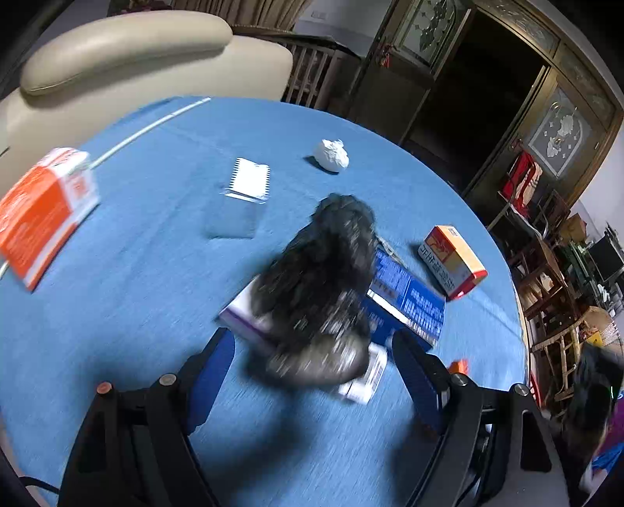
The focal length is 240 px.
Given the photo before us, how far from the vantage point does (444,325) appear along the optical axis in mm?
231

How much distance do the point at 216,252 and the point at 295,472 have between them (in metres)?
0.188

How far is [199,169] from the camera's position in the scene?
266 millimetres

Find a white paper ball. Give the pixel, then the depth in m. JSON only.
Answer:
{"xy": [332, 156], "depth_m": 0.322}

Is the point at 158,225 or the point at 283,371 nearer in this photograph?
the point at 283,371

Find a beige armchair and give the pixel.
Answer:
[136, 51]

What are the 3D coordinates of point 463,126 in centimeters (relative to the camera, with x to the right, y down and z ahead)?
(216.3, -200.2, 246.1)

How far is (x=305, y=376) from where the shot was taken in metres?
0.121

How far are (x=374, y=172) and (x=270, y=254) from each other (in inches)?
11.26

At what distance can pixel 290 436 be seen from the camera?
0.433 feet

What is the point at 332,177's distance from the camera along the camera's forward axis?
0.342 m

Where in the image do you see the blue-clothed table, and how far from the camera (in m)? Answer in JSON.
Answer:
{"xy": [117, 292], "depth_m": 0.148}

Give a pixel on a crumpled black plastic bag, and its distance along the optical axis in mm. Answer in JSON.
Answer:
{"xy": [320, 273], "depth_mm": 139}

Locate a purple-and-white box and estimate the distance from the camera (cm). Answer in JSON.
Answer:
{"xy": [241, 316], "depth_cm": 15.8}

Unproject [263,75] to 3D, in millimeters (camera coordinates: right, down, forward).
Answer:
(-154, -610, 570)

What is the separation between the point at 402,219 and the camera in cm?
33.1

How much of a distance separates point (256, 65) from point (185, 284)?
0.717m

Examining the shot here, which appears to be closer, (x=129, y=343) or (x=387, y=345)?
(x=129, y=343)

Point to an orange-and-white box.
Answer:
[43, 210]

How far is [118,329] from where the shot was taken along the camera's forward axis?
0.433ft

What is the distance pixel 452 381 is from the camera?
0.069 meters

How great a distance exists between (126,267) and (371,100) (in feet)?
6.390

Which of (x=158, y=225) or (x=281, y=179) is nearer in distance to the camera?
(x=158, y=225)
